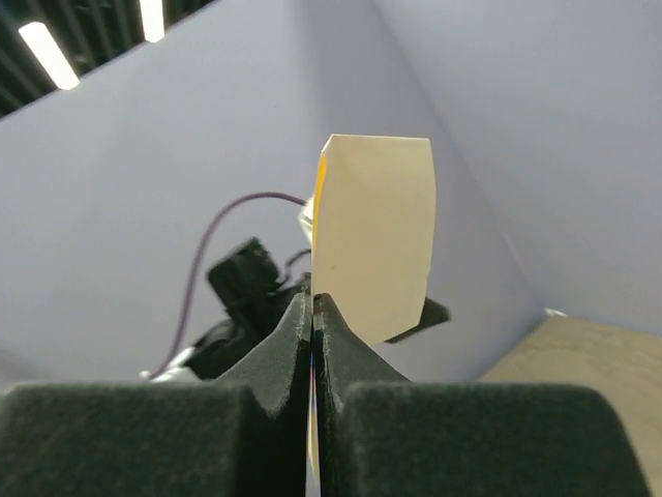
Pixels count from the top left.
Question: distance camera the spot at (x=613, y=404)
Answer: It's 71.6 centimetres away.

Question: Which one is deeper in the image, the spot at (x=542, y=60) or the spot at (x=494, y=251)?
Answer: The more distant is the spot at (x=494, y=251).

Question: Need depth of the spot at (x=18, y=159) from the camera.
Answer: 74.0 centimetres or so.

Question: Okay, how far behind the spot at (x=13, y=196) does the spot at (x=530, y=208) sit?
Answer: Estimated 14.4 centimetres.

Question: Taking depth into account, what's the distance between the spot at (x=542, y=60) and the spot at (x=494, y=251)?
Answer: Looks like 44.4 centimetres.

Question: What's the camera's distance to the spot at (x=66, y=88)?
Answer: The depth is 75.6 centimetres.

